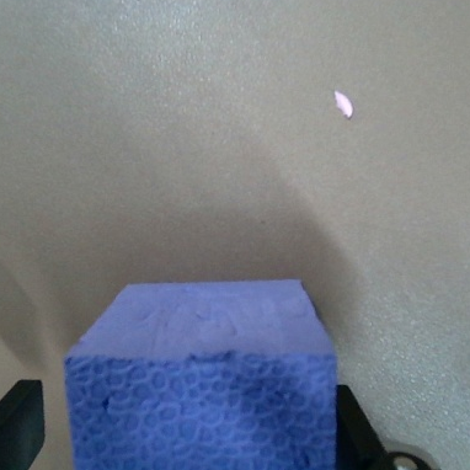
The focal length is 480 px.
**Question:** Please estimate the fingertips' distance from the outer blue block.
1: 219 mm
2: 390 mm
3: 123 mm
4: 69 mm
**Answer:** 4

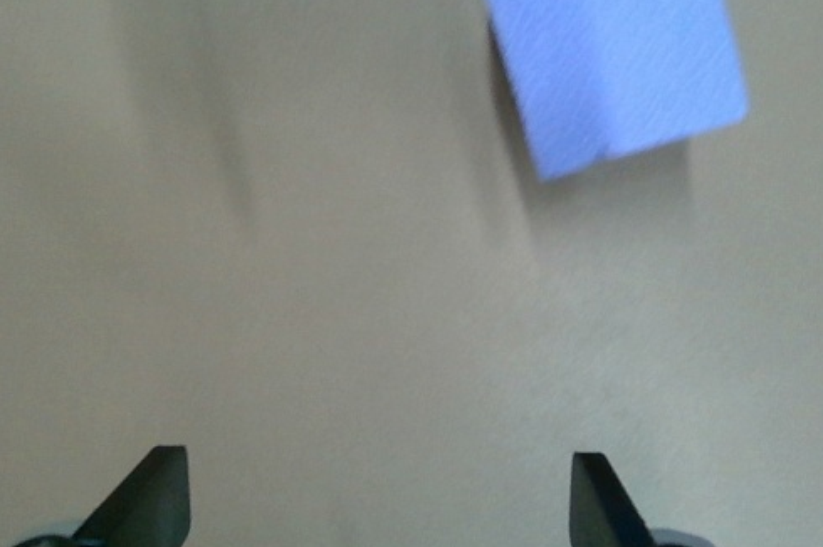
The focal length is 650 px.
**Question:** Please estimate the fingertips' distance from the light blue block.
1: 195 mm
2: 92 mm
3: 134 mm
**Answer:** 3

